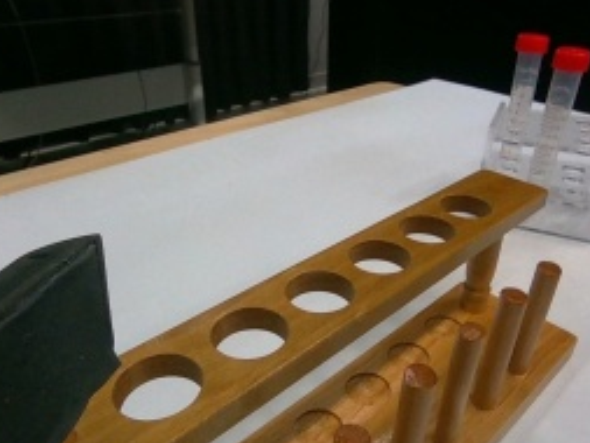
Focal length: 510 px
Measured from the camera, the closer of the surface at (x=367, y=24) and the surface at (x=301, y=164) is the surface at (x=301, y=164).
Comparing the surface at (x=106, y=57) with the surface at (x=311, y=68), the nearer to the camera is the surface at (x=106, y=57).
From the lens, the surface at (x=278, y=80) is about 2.78m away.
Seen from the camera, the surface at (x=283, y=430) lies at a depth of 0.20m.
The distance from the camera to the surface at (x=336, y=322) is 0.15m.
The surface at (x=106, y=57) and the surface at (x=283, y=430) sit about 2.13m from each other.
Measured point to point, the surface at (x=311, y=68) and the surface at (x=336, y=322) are 2.92m apart.
